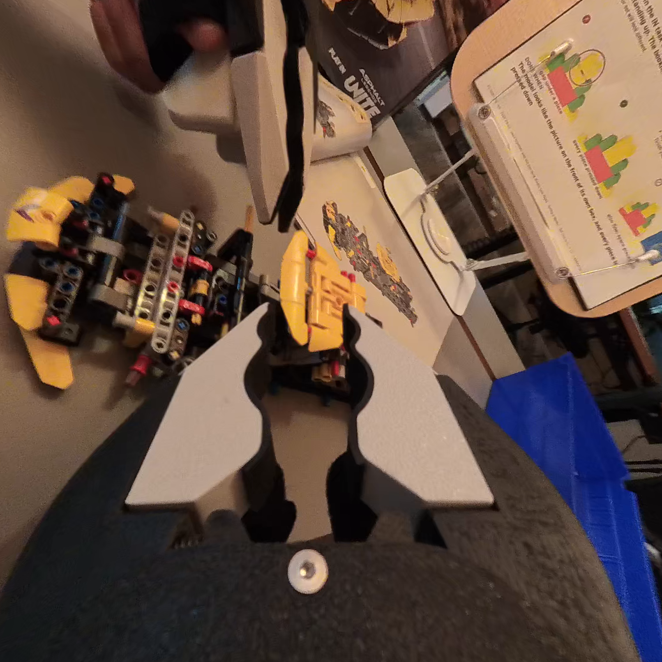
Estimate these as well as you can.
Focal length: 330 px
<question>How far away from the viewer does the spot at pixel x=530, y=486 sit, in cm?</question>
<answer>~6.7 centimetres</answer>
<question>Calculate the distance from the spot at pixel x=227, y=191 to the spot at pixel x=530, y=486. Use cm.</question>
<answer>~25.9 centimetres</answer>
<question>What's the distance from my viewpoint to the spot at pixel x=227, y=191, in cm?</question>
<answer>~25.2 centimetres</answer>
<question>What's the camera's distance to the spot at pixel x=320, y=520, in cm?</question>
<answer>~21.1 centimetres</answer>
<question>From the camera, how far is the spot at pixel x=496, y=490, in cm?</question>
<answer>~6.5 centimetres</answer>
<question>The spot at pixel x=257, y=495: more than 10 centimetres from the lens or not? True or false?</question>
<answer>False</answer>
